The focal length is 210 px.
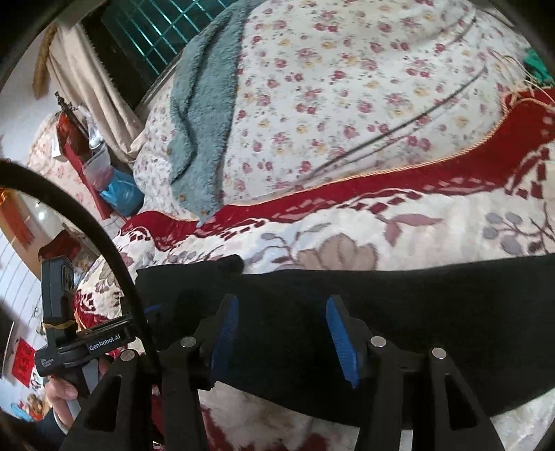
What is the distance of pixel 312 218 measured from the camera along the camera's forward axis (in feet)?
1.02

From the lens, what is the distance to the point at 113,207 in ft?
3.12

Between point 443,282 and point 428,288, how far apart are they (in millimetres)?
13

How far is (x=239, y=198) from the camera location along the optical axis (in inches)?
21.45

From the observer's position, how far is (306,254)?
246 millimetres

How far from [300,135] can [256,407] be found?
45.3 cm

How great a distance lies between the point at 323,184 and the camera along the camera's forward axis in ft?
1.38

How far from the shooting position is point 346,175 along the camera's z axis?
1.294 ft

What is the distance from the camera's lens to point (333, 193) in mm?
367

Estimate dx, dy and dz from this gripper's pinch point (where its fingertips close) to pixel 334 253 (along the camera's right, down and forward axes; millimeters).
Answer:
(59, -28, 97)

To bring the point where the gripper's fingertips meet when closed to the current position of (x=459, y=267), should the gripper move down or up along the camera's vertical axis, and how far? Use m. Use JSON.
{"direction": "up", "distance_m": 0.019}

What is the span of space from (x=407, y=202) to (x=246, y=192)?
38.5 centimetres

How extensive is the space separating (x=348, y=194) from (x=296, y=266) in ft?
0.56

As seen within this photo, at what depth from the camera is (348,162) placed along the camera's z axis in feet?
1.23

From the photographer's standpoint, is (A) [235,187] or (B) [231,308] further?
(A) [235,187]

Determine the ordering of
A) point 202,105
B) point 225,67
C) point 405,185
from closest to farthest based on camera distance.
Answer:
point 405,185
point 225,67
point 202,105

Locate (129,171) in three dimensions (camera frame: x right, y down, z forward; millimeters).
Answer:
(-956, -476, 1067)

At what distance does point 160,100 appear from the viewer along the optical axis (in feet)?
1.90

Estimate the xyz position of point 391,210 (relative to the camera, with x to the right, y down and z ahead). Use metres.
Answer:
(0.144, -0.045, 0.244)

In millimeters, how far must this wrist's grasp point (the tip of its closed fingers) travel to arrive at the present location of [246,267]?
174

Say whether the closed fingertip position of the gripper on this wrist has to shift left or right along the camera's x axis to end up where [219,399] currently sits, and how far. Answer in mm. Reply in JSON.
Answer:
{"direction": "left", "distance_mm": 59}

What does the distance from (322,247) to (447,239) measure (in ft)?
0.46

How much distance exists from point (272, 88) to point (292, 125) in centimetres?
11.7

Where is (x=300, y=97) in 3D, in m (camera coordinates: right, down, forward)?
(0.048, -0.323, 0.384)

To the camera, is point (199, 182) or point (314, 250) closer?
point (314, 250)

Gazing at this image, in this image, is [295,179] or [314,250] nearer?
[314,250]

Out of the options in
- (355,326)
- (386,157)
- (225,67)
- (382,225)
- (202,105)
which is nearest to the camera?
(355,326)
